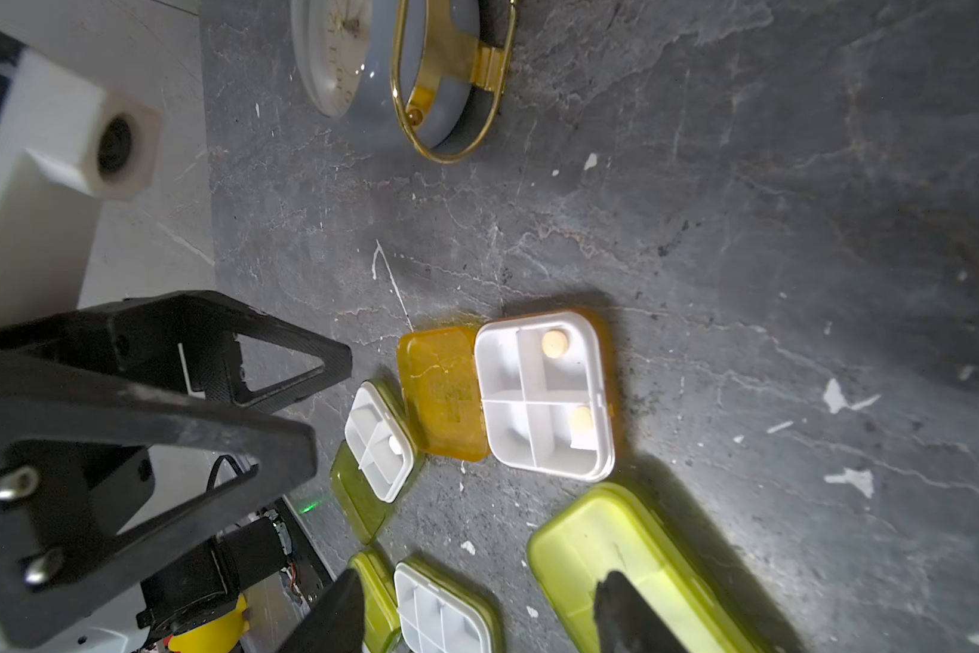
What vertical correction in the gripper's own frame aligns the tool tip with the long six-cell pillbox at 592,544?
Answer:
Down: 56 millimetres.
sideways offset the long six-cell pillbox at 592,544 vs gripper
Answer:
Right: 44 millimetres.
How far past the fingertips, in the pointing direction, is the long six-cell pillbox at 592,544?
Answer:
About 59 millimetres.
